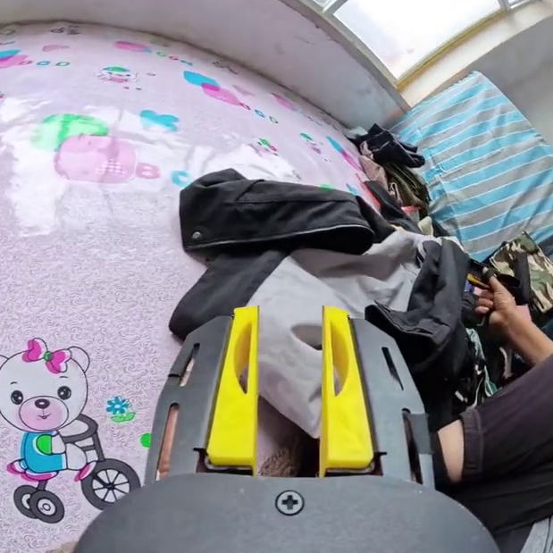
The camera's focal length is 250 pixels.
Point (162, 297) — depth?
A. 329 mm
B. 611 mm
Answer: A
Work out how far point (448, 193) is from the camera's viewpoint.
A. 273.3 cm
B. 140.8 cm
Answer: B
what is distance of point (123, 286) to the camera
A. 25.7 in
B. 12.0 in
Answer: B
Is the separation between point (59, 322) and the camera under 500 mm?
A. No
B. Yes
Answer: B
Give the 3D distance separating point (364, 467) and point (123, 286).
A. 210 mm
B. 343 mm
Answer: B
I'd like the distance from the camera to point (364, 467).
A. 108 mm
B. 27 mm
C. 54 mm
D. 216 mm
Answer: C
